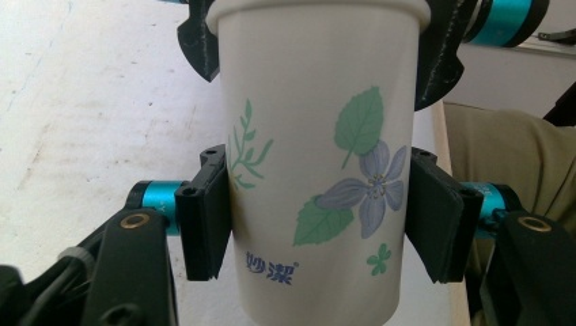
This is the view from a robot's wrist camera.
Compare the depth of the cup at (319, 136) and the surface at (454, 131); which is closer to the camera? cup at (319, 136)
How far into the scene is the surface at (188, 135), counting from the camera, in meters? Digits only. 0.200
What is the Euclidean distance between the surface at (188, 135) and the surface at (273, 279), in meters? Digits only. 0.152
